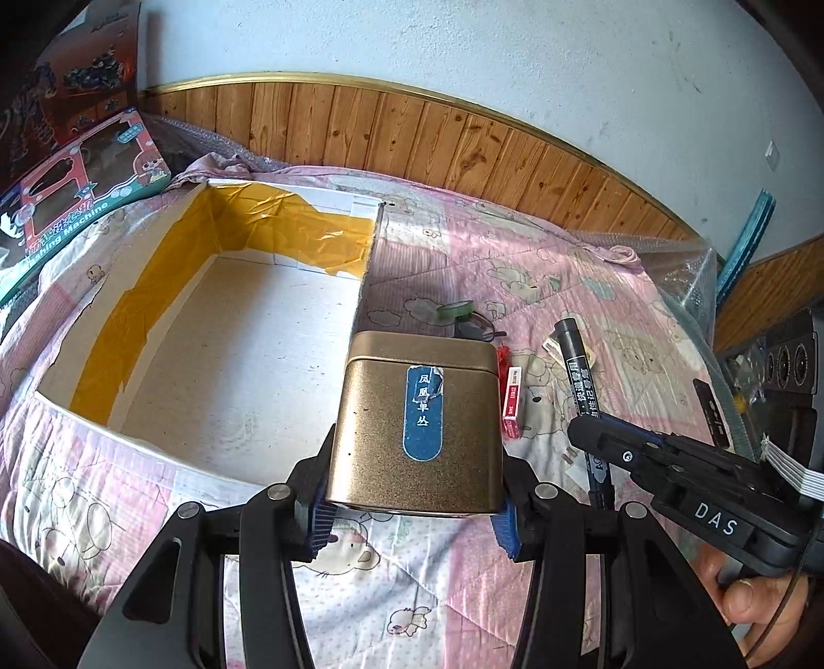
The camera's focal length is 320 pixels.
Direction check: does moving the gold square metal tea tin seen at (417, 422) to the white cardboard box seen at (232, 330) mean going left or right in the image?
left

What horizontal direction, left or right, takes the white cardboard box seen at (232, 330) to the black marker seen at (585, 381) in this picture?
right

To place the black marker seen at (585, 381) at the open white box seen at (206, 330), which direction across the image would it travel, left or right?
left

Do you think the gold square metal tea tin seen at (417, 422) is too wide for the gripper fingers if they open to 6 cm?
Nope

